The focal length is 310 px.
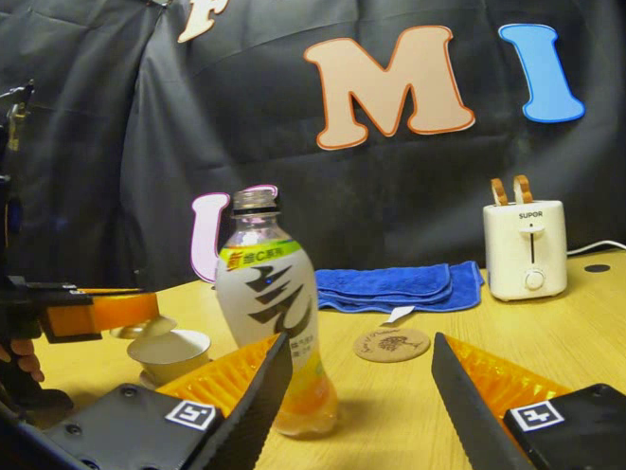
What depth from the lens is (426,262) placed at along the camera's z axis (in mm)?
655

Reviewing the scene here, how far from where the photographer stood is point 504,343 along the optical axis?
0.28 m

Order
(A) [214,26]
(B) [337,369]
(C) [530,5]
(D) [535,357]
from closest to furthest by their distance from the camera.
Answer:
(D) [535,357]
(B) [337,369]
(C) [530,5]
(A) [214,26]

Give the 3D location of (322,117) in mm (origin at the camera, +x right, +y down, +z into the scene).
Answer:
(15, -319, 681)

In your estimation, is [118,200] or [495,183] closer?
[495,183]

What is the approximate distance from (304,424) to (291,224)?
620 mm

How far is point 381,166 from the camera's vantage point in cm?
65.2

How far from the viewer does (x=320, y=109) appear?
67.8cm

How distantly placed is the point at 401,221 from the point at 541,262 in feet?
1.17

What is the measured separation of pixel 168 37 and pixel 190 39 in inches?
4.50

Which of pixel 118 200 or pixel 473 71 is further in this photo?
pixel 118 200

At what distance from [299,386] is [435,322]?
27.4cm

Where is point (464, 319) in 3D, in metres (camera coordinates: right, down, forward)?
(0.207, 0.142, 0.373)

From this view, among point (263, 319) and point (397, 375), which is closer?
point (263, 319)

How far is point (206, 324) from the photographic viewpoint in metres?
0.49

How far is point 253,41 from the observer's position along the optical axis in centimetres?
73.1

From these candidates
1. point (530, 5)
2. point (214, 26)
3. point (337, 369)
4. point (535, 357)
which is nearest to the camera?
point (535, 357)

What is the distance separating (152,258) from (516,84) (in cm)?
115.4

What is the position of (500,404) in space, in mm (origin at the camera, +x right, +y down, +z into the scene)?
(58, 68, 72)

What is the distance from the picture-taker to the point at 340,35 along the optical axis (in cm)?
62.3

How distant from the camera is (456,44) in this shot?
1.669ft

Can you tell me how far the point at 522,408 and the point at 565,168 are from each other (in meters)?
0.65

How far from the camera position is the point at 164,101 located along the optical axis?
0.87 metres
